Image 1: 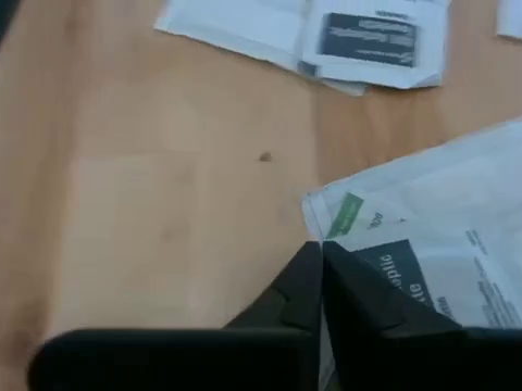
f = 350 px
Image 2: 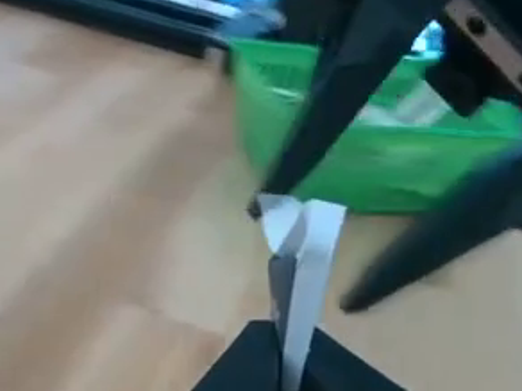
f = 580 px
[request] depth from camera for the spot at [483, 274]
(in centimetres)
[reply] It's roughly 30.6cm from the lens.
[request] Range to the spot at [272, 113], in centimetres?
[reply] It's 30.7cm away.
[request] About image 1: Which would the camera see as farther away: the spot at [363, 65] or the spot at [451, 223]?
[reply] Looks like the spot at [363, 65].
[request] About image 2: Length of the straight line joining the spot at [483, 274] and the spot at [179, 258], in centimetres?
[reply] That's roughly 16.0cm.
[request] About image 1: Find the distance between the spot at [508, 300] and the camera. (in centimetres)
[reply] Looks like 10.0cm.
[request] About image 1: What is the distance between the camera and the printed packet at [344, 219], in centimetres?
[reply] About 11.2cm.
